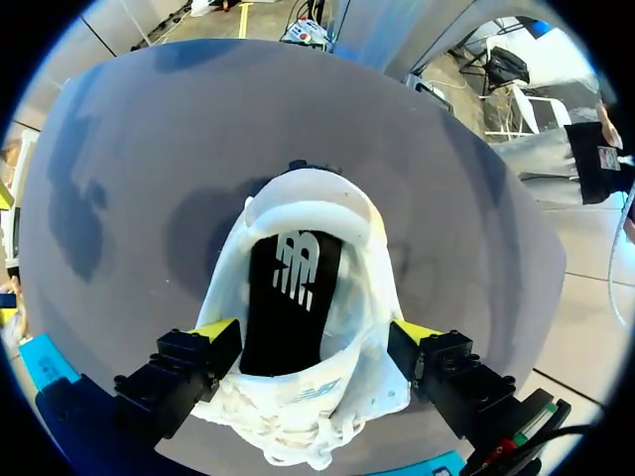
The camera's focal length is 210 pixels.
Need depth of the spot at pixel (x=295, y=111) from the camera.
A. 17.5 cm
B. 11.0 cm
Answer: A.
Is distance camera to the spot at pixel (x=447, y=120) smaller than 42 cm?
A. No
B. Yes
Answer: B.
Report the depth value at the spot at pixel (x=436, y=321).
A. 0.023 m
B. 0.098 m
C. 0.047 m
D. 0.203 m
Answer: D.
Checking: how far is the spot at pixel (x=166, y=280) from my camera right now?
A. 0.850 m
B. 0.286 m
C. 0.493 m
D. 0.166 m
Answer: D.
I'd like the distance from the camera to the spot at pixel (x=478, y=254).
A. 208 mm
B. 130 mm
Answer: A.
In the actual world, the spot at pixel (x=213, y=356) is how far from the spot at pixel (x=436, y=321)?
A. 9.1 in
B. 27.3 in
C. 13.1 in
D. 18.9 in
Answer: A.
